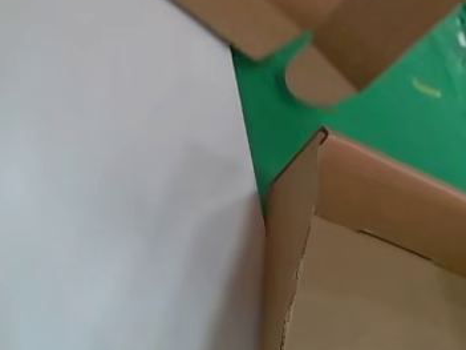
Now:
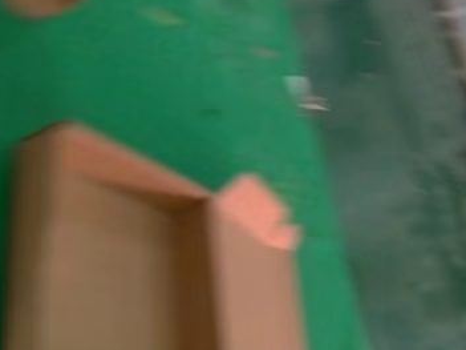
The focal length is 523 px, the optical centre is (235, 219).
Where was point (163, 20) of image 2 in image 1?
[428, 93]
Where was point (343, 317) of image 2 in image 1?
out of view
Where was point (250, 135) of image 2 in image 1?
out of view
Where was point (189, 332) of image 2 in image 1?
out of view
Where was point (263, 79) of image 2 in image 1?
out of view
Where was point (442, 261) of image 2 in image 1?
out of view
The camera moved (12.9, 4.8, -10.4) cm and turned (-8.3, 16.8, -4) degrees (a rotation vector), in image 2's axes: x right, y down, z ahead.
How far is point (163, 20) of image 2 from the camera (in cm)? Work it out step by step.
Match in image 1: (428, 93)
Lens distortion: small
With the camera's turn undone = (428, 93) rotated by (8.3, -16.8, 4) degrees = (282, 29)
Parallax in x = 282 - 163 = 119 px
Pixels from centre = 282 - 235 = 47 px
Depth = (focal length * move right - pixels from centre * move ahead) / parallax = (523 * 12.9 - 47 * (-10.4)) / 119 = (6746.7 - (-488.8)) / 119 = 7235.5 / 119 = 60.8 cm
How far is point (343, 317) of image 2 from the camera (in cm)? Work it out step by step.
Match in image 1: out of view, so can't triangulate
Estimated depth ~ 73.9 cm
